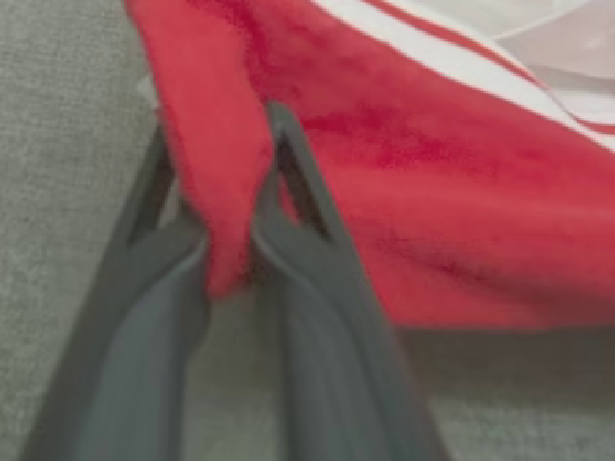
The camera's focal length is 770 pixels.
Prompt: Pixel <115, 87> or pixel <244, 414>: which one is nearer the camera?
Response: Closer: pixel <244, 414>

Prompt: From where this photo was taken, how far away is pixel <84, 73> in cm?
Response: 17.6cm.

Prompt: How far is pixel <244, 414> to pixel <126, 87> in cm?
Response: 7.9cm or so.

